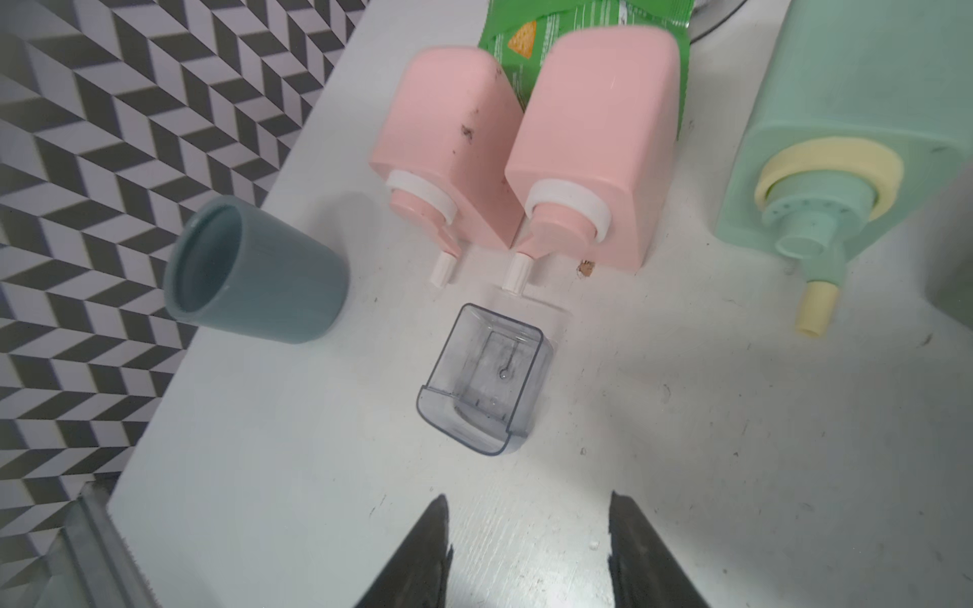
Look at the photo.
The arm's lateral step to align the jaws with the tray near (484, 386) is 0.014 metres left.
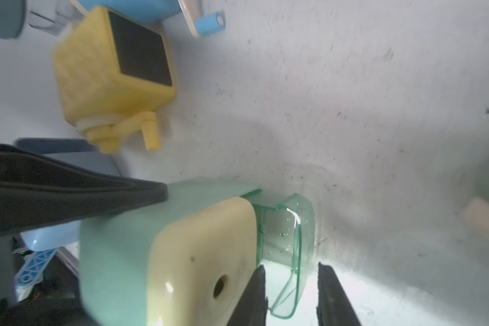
The arm's lateral step to align the jaws with the tray near (294, 233) is 0.006 metres right.
